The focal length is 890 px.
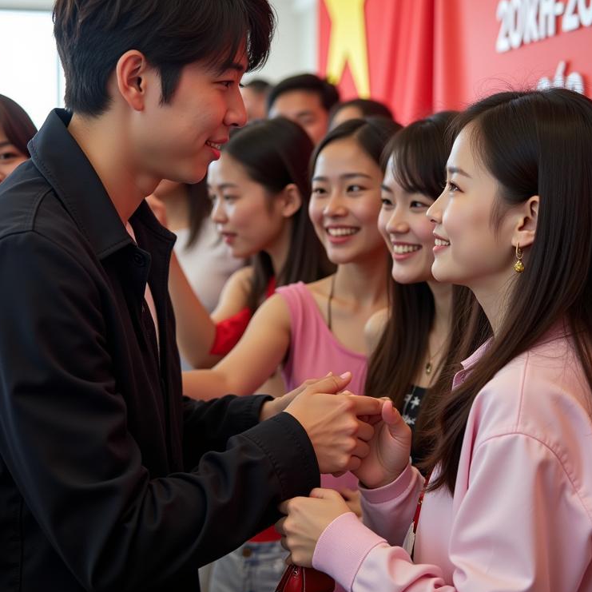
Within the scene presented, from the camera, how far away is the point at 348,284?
6.98 ft

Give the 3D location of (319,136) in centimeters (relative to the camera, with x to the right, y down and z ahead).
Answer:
(11, -71, 394)

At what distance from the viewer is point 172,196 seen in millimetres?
3162

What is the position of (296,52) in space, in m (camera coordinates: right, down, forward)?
(0.00, -3.29, 11.86)

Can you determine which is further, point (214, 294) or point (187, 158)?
point (214, 294)

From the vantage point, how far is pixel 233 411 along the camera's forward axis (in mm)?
1543

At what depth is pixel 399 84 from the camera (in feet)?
13.8

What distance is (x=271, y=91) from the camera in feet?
13.5

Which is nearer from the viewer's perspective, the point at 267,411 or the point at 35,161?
the point at 35,161

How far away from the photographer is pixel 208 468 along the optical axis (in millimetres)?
1153

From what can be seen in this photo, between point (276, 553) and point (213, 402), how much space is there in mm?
541

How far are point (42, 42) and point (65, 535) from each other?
10.9 m

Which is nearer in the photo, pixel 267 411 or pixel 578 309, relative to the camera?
pixel 578 309

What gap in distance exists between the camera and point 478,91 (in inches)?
130

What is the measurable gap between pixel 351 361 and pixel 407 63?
249 centimetres

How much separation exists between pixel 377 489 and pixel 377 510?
0.11ft

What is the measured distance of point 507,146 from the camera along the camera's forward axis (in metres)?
1.17

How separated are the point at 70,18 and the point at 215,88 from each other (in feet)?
0.73

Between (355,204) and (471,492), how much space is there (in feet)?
3.73

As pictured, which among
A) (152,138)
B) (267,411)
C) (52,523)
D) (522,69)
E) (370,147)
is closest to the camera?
(52,523)

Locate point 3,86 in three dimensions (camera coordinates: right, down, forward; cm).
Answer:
(-343, -246, 1044)

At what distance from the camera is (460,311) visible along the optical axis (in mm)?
1637

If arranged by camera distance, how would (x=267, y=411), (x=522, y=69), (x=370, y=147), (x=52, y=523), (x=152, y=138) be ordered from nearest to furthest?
(x=52, y=523), (x=152, y=138), (x=267, y=411), (x=370, y=147), (x=522, y=69)
